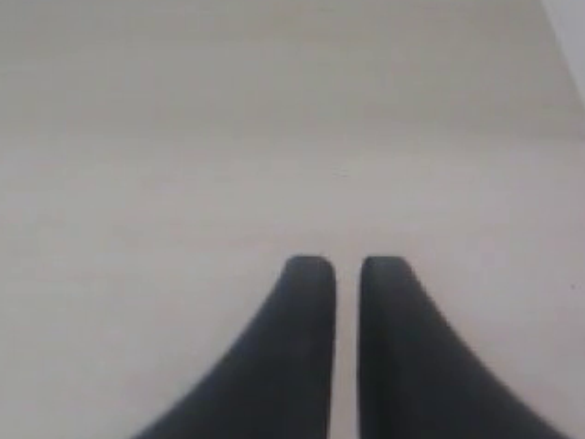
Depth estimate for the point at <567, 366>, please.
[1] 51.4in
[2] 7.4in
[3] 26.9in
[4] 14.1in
[4]
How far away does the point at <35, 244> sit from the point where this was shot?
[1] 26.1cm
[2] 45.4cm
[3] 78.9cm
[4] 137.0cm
[2]
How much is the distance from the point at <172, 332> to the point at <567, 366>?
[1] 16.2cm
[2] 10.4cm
[1]
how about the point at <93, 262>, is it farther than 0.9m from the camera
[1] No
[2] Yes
[1]
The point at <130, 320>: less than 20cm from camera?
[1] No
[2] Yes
[1]
